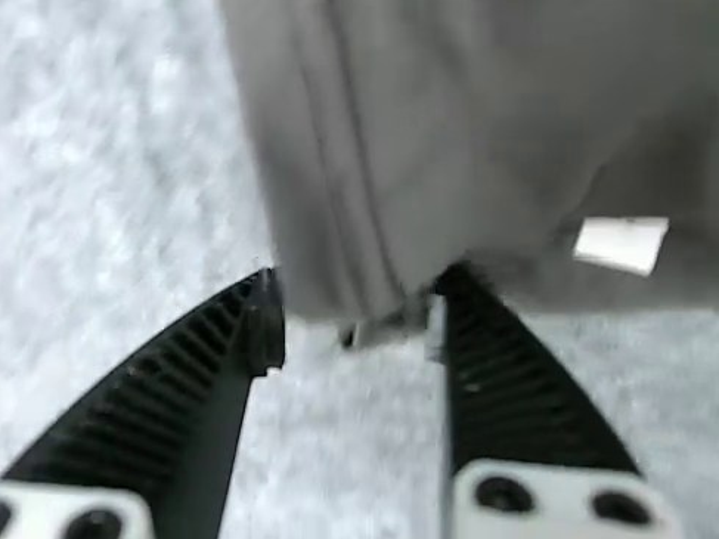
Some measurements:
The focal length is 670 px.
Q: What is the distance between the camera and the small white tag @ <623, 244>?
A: roughly 129mm
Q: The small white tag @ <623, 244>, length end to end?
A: roughly 15mm
